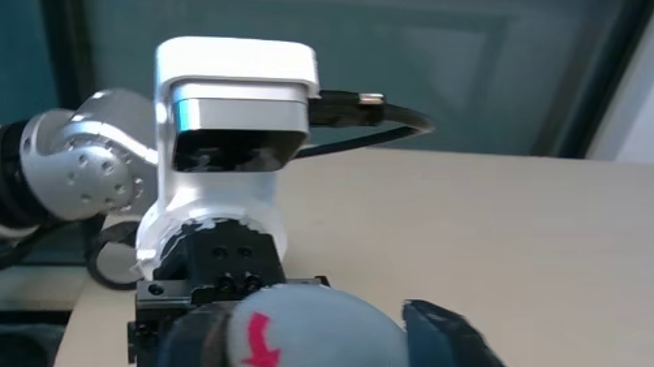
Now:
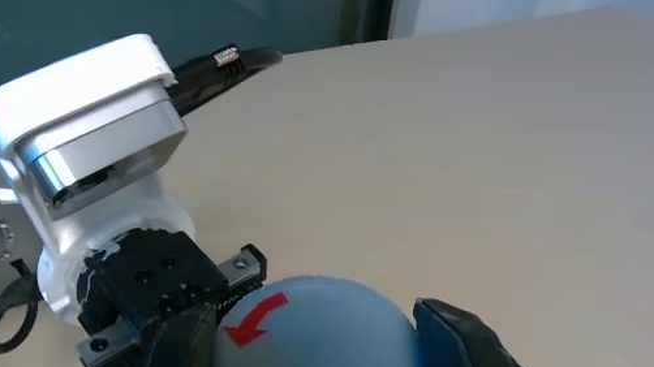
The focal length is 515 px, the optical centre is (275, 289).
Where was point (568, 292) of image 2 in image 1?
out of view
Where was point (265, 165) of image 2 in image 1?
[411, 246]
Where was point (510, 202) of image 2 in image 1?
out of view
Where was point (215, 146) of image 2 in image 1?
[370, 217]
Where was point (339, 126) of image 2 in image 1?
[497, 228]
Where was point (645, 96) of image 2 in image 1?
out of view
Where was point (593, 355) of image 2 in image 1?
out of view
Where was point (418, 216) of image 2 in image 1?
[554, 334]
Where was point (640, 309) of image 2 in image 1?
out of view
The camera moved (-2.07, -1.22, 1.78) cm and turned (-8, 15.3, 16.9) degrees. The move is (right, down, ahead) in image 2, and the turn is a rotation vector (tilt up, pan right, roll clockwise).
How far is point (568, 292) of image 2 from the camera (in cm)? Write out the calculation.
Same point in image 1: out of view, so can't triangulate
Depth by eye ≈ 39.7 cm
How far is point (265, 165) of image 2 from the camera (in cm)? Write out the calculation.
Same point in image 1: (411, 246)
Lens distortion: small
Corrected for the turn = (411, 246) rotated by (8, -15.3, -16.9) degrees = (245, 158)
Disparity in x = 245 − 265 = -20 px
Pixels from centre = 245 − 275 = -30 px
Depth = (focal length × move right − pixels from centre × move ahead) / disparity = (515 × (-2.07) − (-30) × 1.78) / (-20) = (-1066.05 − (-53.4)) / (-20) = -1012.65 / (-20) = 50.6 cm
